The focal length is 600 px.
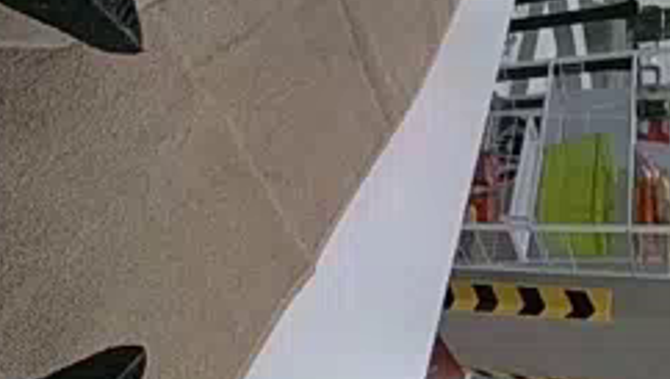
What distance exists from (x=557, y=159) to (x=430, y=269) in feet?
4.33

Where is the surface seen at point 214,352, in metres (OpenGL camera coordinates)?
(-0.072, -0.099, -0.367)

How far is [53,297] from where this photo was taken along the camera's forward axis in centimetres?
28.2

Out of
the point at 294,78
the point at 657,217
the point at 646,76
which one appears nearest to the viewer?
the point at 294,78

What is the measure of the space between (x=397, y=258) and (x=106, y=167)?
358mm

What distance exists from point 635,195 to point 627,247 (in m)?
0.19

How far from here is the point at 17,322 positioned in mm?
268

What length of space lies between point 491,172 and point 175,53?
1725mm

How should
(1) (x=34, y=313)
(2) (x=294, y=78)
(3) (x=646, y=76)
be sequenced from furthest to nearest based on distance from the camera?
(3) (x=646, y=76)
(2) (x=294, y=78)
(1) (x=34, y=313)

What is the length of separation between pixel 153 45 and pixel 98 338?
15.5 centimetres

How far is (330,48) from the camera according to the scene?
486 mm

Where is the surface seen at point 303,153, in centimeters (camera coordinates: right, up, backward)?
(-2.3, 2.7, -45.1)

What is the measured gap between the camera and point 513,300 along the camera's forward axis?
2.37 m

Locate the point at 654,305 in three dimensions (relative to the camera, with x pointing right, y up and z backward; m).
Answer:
(1.167, -0.425, -2.100)

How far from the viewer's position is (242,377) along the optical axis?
1.271 feet

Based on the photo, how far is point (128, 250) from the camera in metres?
0.32

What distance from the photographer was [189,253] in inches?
13.85

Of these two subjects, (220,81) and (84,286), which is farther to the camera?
(220,81)

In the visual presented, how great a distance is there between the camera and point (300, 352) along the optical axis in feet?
1.50

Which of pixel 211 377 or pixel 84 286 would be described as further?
pixel 211 377

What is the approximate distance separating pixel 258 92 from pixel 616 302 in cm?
215.5

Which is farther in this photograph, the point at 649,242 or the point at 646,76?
the point at 646,76

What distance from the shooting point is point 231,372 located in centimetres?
37.9
